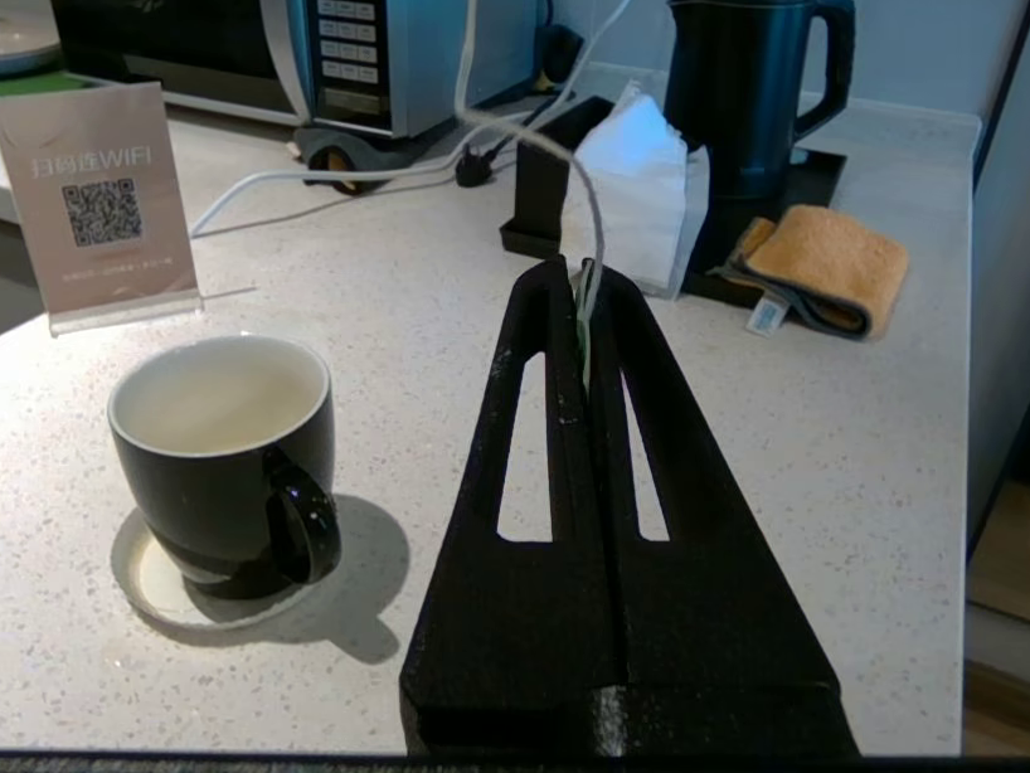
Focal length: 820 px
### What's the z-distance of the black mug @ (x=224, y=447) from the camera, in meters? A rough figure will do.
about 0.39 m

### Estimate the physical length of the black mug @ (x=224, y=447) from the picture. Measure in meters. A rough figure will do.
about 0.12 m

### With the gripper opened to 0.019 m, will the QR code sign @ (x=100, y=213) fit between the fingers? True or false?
false

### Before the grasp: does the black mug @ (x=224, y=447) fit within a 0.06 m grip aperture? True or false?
false

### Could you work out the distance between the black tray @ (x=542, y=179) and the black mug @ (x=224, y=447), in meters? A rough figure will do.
about 0.34 m

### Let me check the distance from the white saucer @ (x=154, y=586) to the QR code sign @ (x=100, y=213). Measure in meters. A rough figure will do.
about 0.28 m

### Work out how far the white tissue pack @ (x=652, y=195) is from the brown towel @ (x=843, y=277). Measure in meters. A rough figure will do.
about 0.15 m

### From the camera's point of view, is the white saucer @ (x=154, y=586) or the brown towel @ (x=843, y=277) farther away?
the brown towel

